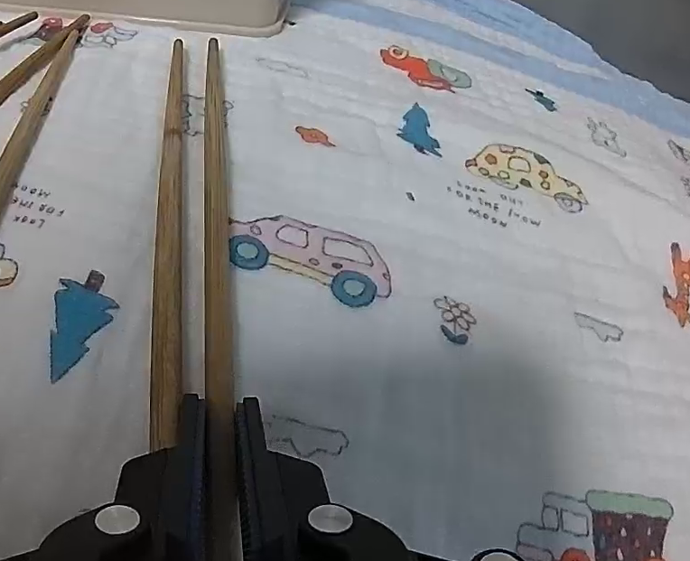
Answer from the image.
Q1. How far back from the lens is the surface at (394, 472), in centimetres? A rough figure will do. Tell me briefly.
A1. Looking through the camera, the surface at (394, 472) is about 13 centimetres away.

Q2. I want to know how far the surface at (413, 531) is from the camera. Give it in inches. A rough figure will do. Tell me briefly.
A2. The depth of the surface at (413, 531) is 5 inches.

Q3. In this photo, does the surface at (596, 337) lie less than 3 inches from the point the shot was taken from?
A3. No.

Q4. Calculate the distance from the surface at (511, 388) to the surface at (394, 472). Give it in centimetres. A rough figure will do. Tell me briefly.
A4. A string stretched from the surface at (511, 388) to the surface at (394, 472) would measure 5 centimetres.

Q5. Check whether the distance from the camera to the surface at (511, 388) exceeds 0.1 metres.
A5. Yes.

